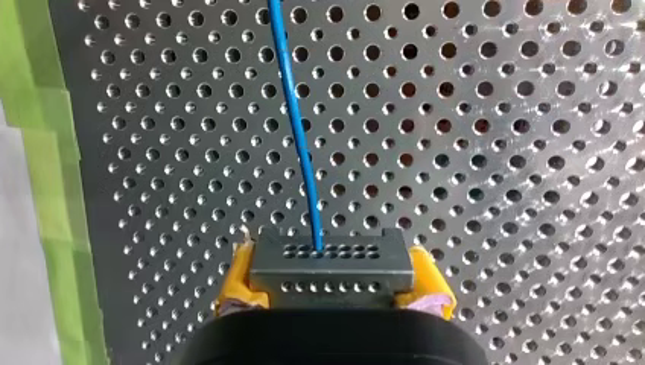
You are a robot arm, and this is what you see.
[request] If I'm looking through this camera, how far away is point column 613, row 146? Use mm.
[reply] Its depth is about 245 mm.
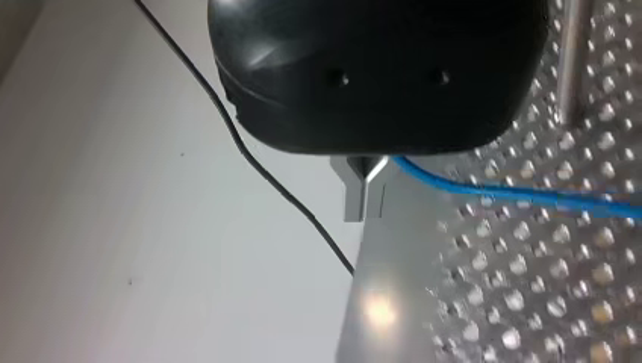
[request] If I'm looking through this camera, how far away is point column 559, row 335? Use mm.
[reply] Its depth is about 230 mm.
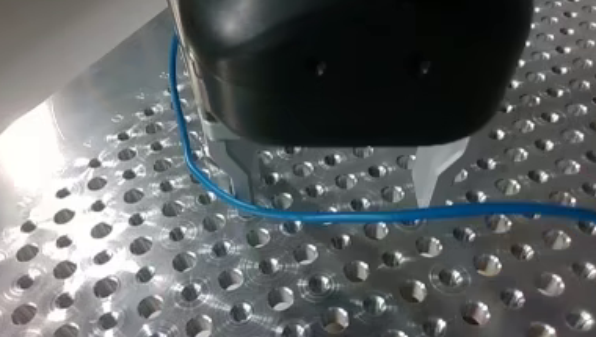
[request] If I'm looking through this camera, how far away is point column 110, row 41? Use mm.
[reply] Its depth is about 308 mm.
